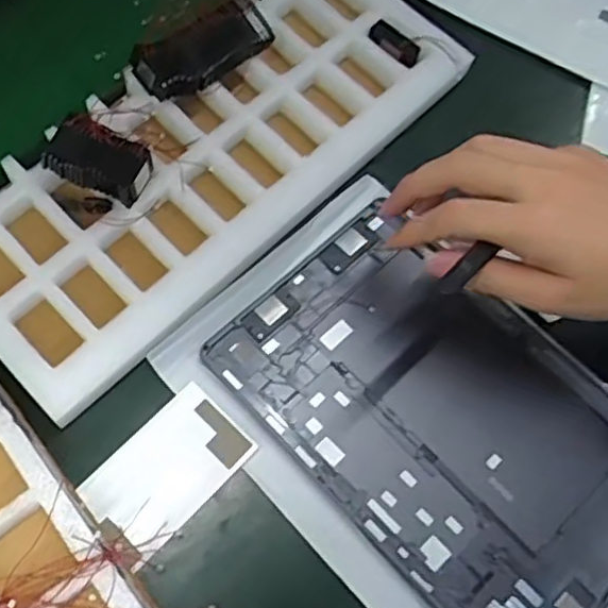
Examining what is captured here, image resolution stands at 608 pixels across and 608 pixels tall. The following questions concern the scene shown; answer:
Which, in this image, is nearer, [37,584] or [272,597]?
[37,584]

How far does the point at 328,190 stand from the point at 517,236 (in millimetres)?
149

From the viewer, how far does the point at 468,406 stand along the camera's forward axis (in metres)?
0.438

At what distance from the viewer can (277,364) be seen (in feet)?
1.402

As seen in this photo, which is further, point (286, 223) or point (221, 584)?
point (286, 223)

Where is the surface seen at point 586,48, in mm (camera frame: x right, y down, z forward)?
(203, -187, 552)

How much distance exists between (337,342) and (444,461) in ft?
0.306

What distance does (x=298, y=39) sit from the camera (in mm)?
495

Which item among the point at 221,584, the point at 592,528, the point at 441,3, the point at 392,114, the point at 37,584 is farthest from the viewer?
the point at 441,3

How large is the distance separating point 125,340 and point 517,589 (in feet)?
0.847

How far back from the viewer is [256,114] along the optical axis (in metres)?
0.480

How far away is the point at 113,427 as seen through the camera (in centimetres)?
40.2

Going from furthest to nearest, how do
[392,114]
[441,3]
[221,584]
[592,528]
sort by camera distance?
[441,3]
[392,114]
[592,528]
[221,584]

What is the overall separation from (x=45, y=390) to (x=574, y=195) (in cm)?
29.2

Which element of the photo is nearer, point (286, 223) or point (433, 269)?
point (433, 269)

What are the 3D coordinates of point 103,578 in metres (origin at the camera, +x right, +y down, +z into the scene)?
(-0.101, 0.138, 0.338)

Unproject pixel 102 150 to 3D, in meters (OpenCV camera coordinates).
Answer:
(-0.124, -0.094, 0.418)

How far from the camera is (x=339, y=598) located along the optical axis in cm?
38.4

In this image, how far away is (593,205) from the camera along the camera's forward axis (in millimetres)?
357

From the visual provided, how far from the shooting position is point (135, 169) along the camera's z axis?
1.370 ft

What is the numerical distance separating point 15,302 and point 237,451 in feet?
0.520

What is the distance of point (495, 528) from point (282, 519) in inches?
4.72

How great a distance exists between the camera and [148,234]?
0.429 meters
